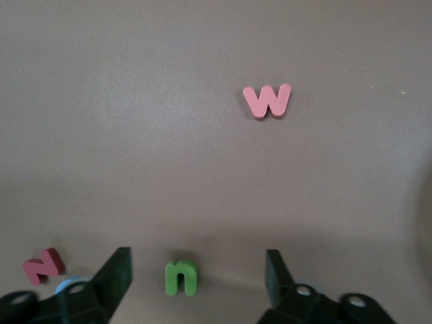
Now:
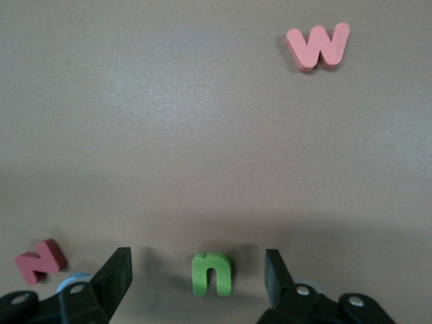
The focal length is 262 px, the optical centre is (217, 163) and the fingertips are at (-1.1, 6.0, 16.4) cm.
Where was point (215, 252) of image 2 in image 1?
[184, 260]
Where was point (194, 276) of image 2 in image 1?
[167, 280]
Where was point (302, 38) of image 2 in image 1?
[255, 94]
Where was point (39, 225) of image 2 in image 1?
[42, 236]
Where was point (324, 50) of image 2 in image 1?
[271, 104]
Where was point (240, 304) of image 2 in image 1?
[203, 303]
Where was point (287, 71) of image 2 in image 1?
[244, 118]
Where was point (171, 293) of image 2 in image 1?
[148, 294]
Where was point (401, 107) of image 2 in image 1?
[332, 148]
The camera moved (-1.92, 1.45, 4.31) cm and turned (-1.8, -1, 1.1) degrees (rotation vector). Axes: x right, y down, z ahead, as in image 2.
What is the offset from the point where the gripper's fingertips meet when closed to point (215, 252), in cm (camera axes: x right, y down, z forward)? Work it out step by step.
In image 1: (184, 260)
Lens distortion: small
Corrected for the turn = (184, 260) rotated by (1.8, 1, -1.1) degrees = (191, 251)
Disparity in x = 191 - 215 = -24 px
Pixels from centre = 191 - 217 = -26 px
Depth = (focal length * move right - pixels from centre * move ahead) / disparity = (262 * (-1.92) - (-26) * 4.31) / (-24) = (-503.04 - (-112.06)) / (-24) = -390.98 / (-24) = 16.3 cm
Right of the camera = (x - centre x) * depth / focal length = (215 - 217) * 16.3 / 262 = -0.1 cm
Down from the camera = (y - centre y) * depth / focal length = (252 - 163) * 16.3 / 262 = 5.5 cm
Offset = (right, down, depth) - fingertips = (-0.1, 5.5, 16.3) - (-1.1, 6.0, 16.4) = (1.0, -0.5, -0.1) cm
If I closed now, would that point be between the fingertips? yes
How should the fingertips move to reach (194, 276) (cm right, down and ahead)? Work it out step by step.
In image 1: (167, 280)
Lens distortion: small
Corrected for the turn = (167, 280) rotated by (1.8, 1, -1.1) degrees = (174, 271)
Disparity in x = 174 - 194 = -20 px
Pixels from centre = 174 - 217 = -43 px
Depth = (focal length * move right - pixels from centre * move ahead) / disparity = (262 * (-1.92) - (-43) * 4.31) / (-20) = (-503.04 - (-185.33)) / (-20) = -317.71 / (-20) = 15.9 cm
Right of the camera = (x - centre x) * depth / focal length = (194 - 217) * 15.9 / 262 = -1.4 cm
Down from the camera = (y - centre y) * depth / focal length = (276 - 163) * 15.9 / 262 = 6.9 cm
Offset = (right, down, depth) - fingertips = (-1.4, 6.9, 15.9) - (-1.1, 6.0, 16.4) = (-0.3, 0.9, -0.5) cm
If I closed now, would that point be between the fingertips? yes
